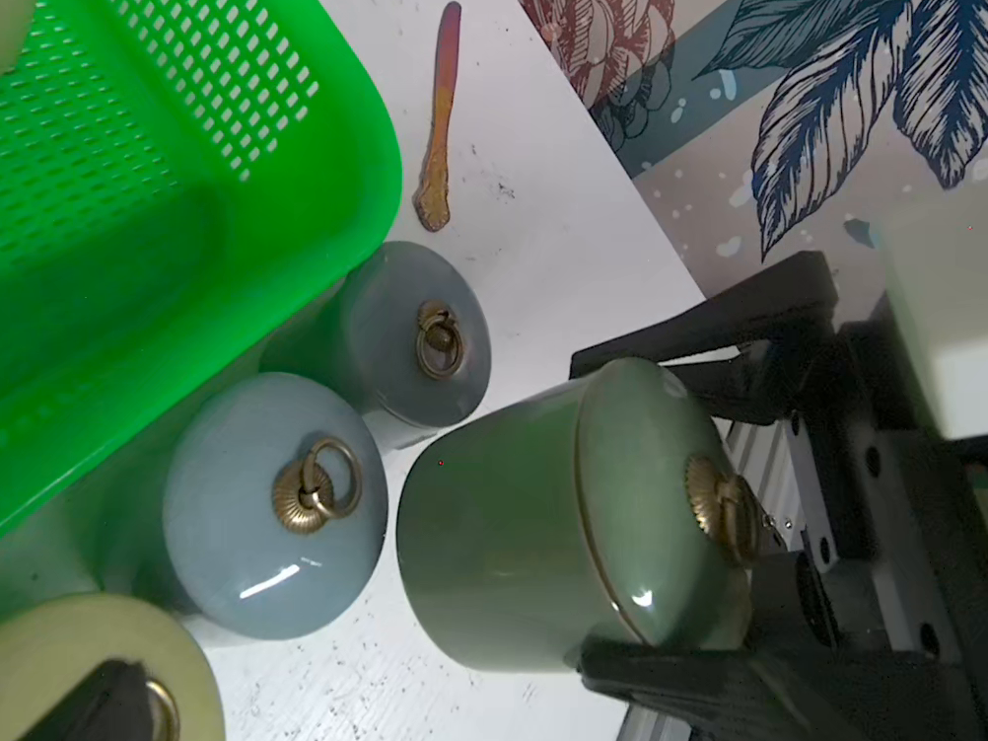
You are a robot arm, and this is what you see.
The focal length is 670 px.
If I'm looking through this camera, how far away is the dark green tea canister? Measure in inches. Return JSON.
Answer: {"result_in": 6.8}
What does the dark green tea canister measure lengthwise? Measure in inches. Return JSON.
Answer: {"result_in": 4.1}
